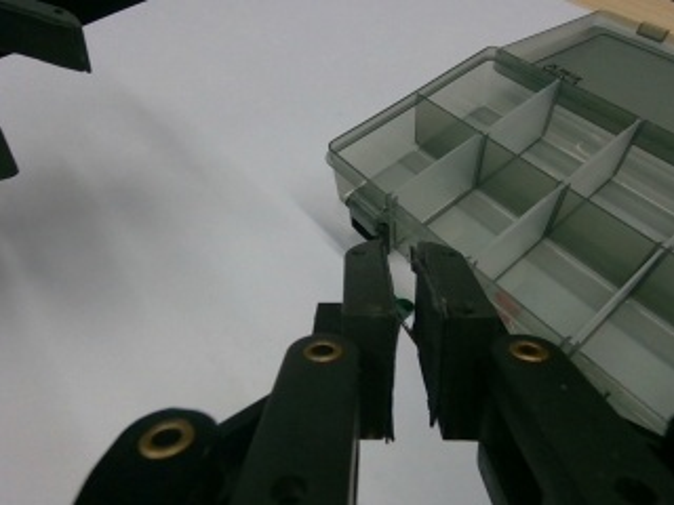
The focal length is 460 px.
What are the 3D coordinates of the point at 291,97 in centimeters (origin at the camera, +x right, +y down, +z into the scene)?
(-3.2, -11.0, 32.6)

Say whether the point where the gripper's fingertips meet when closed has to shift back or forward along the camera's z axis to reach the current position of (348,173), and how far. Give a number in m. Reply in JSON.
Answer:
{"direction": "forward", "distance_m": 0.113}

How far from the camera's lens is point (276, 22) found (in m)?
0.387

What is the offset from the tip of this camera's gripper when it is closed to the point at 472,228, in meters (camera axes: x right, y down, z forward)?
(0.058, -0.019, 0.131)

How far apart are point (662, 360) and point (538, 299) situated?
0.186 feet

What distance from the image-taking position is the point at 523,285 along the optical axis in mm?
221

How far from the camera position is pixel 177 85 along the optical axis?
348 mm

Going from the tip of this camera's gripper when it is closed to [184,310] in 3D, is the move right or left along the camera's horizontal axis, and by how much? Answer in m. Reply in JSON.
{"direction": "left", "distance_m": 0.092}

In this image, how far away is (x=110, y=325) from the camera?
235mm

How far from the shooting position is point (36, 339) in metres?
0.235

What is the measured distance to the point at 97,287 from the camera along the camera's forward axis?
0.817ft

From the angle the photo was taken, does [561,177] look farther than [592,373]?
Yes

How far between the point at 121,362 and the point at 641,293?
0.245 m

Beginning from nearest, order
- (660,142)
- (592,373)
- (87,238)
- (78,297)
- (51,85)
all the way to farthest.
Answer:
1. (592,373)
2. (660,142)
3. (78,297)
4. (87,238)
5. (51,85)

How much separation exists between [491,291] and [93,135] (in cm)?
28.7

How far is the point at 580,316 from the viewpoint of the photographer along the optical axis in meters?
0.208

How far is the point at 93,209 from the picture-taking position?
28.3 cm

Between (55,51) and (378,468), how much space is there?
0.219 m

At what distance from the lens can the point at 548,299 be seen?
21.4cm

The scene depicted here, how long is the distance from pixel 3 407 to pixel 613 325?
0.282 meters

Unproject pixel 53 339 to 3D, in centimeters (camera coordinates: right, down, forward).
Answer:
(-14.0, 4.3, 23.4)

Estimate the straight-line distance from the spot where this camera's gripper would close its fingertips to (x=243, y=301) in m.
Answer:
0.138

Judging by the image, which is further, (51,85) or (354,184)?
(51,85)

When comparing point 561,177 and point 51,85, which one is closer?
point 561,177

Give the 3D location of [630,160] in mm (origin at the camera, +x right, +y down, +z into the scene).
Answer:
(161, -50, 241)

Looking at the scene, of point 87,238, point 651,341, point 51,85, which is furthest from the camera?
point 51,85

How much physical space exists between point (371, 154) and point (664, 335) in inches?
6.64
